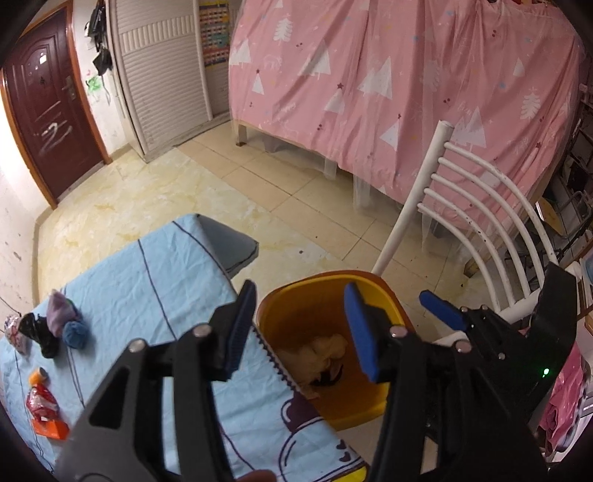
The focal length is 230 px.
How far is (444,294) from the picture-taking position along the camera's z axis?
100.5 centimetres

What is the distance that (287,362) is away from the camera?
1.345 ft

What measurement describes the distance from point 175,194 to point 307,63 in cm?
119.2

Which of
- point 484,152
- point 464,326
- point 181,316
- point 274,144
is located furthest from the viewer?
point 274,144

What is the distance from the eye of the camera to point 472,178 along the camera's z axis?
302mm

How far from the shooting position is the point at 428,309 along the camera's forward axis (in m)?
0.187

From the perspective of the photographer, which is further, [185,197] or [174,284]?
[185,197]

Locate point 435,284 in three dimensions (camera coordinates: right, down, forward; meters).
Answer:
(0.722, 0.268, 1.045)

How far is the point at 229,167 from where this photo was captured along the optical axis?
1588mm

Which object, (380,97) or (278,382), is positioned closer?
(278,382)

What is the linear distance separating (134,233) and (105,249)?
0.258 meters

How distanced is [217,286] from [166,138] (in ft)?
6.839

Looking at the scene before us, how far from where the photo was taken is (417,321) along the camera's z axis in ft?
3.028

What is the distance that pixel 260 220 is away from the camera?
1.282 meters

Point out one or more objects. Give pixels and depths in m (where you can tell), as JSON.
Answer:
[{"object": "blue-clothed table", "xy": [147, 281], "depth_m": 0.212}, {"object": "orange box", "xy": [50, 427]}, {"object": "pink curtain", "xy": [407, 81], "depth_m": 0.778}, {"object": "white slatted chair", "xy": [482, 207], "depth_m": 0.300}, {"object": "yellow bin", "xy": [314, 293], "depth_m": 0.370}, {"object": "red wrapper", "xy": [41, 400]}]

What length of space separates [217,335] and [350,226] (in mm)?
1237

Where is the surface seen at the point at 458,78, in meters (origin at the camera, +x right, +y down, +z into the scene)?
(0.735, -0.723, 0.675)

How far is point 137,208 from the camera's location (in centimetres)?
132.1
